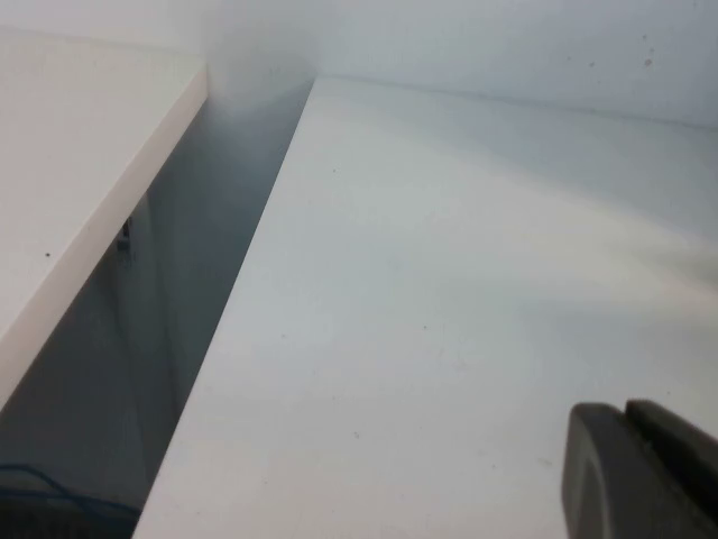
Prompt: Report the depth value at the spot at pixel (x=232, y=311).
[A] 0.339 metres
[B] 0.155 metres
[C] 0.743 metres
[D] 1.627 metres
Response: [A]

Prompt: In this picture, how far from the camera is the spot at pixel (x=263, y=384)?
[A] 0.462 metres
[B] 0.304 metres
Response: [B]

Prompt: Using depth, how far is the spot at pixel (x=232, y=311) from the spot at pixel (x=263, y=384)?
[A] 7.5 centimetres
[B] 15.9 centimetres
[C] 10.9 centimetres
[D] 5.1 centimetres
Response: [D]

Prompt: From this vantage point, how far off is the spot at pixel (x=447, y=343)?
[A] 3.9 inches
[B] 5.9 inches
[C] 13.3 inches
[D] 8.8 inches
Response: [C]

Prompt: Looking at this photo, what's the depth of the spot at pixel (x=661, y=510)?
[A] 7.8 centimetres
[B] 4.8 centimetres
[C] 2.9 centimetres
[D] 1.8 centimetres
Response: [A]

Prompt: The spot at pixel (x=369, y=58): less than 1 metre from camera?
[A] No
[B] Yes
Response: [B]

